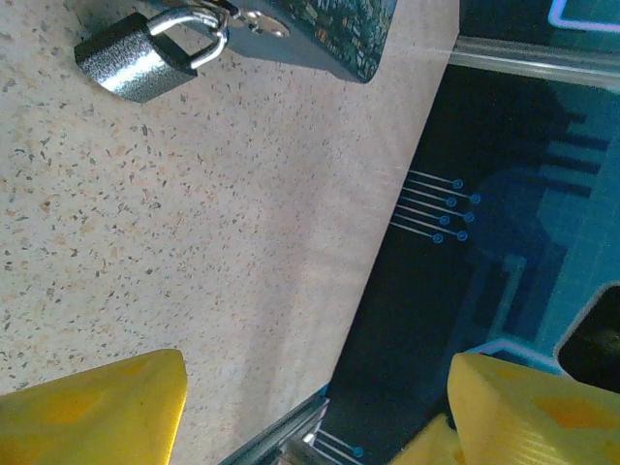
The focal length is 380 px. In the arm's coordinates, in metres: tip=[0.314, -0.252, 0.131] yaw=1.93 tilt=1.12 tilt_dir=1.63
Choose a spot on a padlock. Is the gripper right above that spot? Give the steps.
Padlock: at (134, 60)
Spot straight below the gripper: (22, 226)
Gap right in the picture ≈ 0.050 m
Gap up in the picture ≈ 0.046 m
Picture right, in the arm's axes = (cos(yaw), sin(yaw)) = (cos(1.93), sin(1.93)) = (-0.352, 0.936)
Picture up, in the arm's axes = (-sin(yaw), cos(yaw)) = (-0.936, -0.352)
Move = gap right × picture right + gap up × picture up = 0.050 × (-0.352, 0.936) + 0.046 × (-0.936, -0.352) = (-0.061, 0.031) m
Target = tip + move = (0.314, -0.252) + (-0.061, 0.031) = (0.253, -0.221) m
Distance to move = √((-0.061)² + 0.031²) = 0.068 m
Lined up (within 0.02 m)? 0.068 ≥ 0.02, so no
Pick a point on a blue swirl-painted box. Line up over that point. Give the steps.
Blue swirl-painted box: at (334, 29)
Spot straight below the gripper: (22, 226)
Gap right in the picture ≈ 0.098 m
Gap up in the picture ≈ 0.051 m
Picture right, in the arm's axes = (cos(yaw), sin(yaw)) = (cos(1.93), sin(1.93)) = (-0.352, 0.936)
Picture up, in the arm's axes = (-sin(yaw), cos(yaw)) = (-0.936, -0.352)
Move = gap right × picture right + gap up × picture up = 0.098 × (-0.352, 0.936) + 0.051 × (-0.936, -0.352) = (-0.082, 0.074) m
Target = tip + move = (0.314, -0.252) + (-0.082, 0.074) = (0.232, -0.178) m
Distance to move = √((-0.082)² + 0.074²) = 0.110 m
Lined up to begin with (within 0.02 m)? 0.110 ≥ 0.02, so no
